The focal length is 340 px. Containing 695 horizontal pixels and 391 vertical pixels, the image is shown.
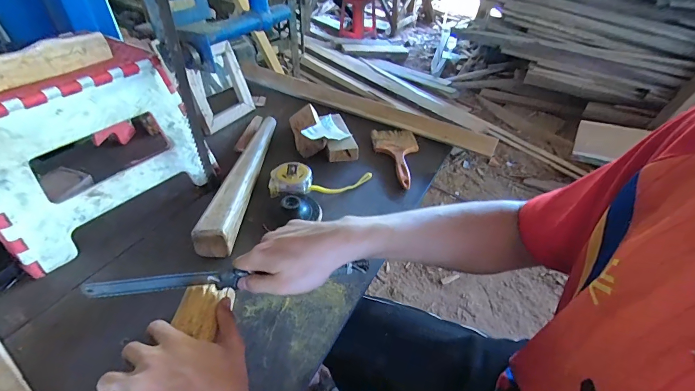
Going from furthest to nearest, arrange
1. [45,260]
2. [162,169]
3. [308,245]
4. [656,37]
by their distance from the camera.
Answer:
[656,37]
[162,169]
[45,260]
[308,245]

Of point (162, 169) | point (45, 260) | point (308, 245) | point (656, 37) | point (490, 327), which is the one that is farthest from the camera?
point (656, 37)

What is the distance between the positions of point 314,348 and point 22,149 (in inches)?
15.70

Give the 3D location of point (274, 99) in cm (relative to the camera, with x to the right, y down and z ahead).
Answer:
(-18.9, -24.7, 87.4)

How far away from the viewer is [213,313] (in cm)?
36.5

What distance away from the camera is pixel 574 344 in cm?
26.2

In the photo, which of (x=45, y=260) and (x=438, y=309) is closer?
(x=45, y=260)

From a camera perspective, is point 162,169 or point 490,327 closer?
point 162,169

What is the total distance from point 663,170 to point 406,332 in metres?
0.454

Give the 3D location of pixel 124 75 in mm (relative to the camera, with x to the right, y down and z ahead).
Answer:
(-299, -161, 456)

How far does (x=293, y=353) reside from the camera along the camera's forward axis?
1.231 ft

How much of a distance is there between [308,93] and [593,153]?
133.8cm

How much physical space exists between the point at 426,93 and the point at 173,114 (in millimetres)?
2147

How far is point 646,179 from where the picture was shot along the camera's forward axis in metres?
0.230

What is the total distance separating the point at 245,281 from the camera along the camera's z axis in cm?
37.5

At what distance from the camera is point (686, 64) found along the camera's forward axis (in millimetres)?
1739

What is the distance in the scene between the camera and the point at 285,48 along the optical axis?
90.99 inches

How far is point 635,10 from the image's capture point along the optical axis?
5.889 feet

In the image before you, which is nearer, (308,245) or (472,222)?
(308,245)

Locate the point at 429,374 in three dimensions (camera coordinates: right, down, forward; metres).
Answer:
(0.132, 0.287, 0.539)

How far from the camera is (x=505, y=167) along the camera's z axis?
6.161 feet

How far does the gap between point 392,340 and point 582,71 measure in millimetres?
2077

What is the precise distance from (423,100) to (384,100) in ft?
0.845
